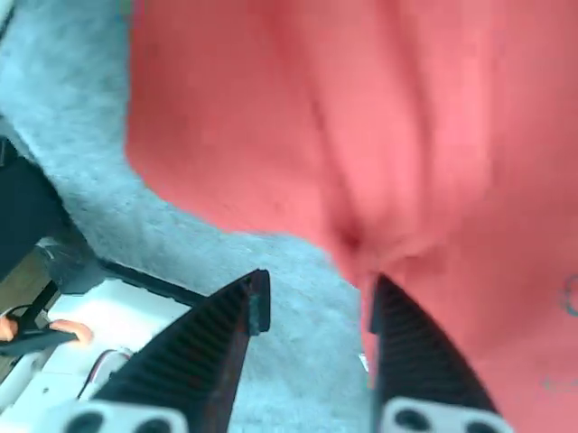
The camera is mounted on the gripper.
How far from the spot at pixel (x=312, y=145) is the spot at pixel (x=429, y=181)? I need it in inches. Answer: Just about 1.9 inches.
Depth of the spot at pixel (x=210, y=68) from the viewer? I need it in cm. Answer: I'd say 14.2 centimeters.
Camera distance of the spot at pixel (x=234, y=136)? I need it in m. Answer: Its depth is about 0.158 meters.
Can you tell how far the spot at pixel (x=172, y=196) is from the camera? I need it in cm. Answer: Looks like 18.1 centimeters.
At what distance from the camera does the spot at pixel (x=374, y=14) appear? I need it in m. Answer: Depth: 0.125 meters.
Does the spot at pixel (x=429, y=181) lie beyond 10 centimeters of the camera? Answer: yes
